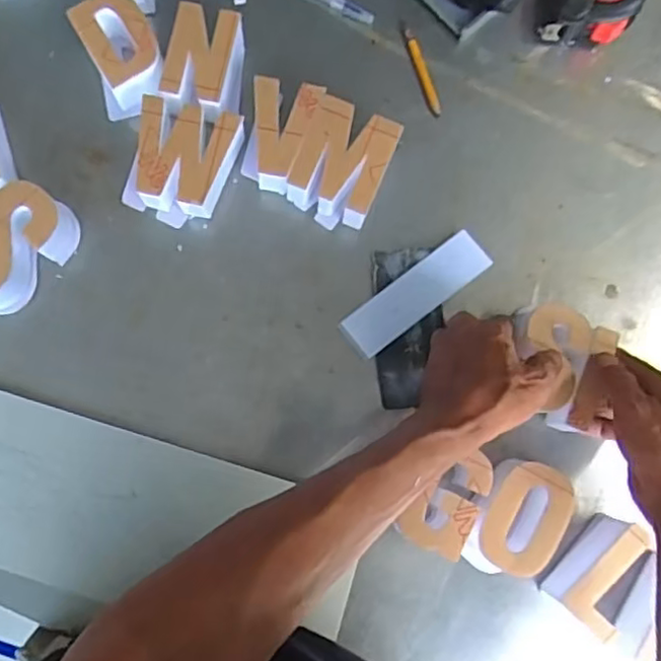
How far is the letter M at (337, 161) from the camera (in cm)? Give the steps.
Edges: (375, 114), (328, 229)
Real span across the line of sight ≈ 10.5 cm
Apparent span = √((375 − 328)² + (229 − 114)²) = 124 px
Focal length ≈ 660 px
Depth = focal length × real span ÷ apparent span = 660 × 10.5 ÷ 124 = 55.9 cm
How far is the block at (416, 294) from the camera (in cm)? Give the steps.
Edges: (351, 343), (478, 245)
Real span across the line of sight ≈ 13.6 cm
Apparent span = √((478 − 351)² + (343 − 245)²) = 160 px
Depth = focal length × real span ÷ apparent span = 660 × 13.6 ÷ 160 = 56.1 cm
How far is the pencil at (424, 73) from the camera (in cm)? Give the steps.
Edges: (406, 29), (438, 116)
Real span across the line of sight ≈ 8.3 cm
Apparent span = √((438 − 406)² + (116 − 29)²) = 93 px
Depth = focal length × real span ÷ apparent span = 660 × 8.3 ÷ 93 = 58.9 cm
